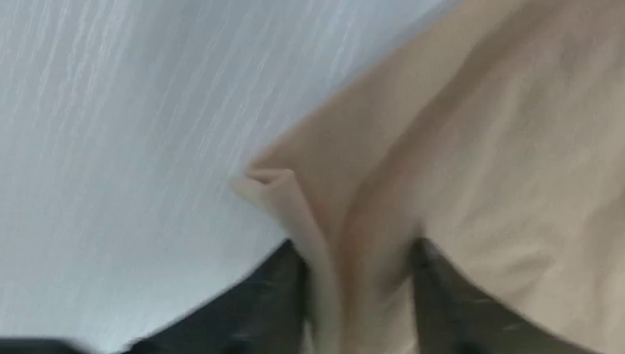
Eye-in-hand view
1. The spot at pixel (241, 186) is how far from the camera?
0.143 metres
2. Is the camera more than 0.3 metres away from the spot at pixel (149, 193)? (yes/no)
No
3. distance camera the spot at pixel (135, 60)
0.130 metres
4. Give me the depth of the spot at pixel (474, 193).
0.143 metres
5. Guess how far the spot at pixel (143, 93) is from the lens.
0.133 metres
